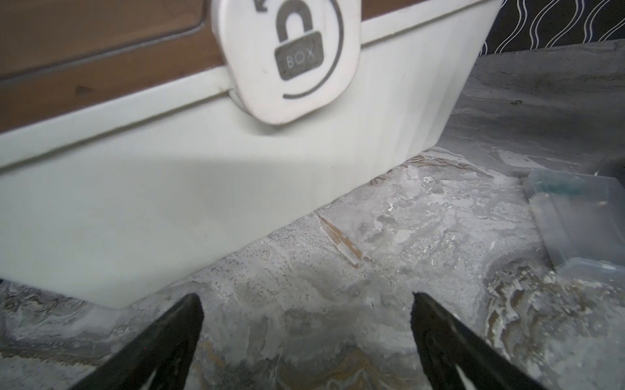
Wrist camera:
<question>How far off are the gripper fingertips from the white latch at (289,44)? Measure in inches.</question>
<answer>4</answer>
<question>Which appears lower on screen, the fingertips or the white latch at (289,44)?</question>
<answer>the fingertips</answer>
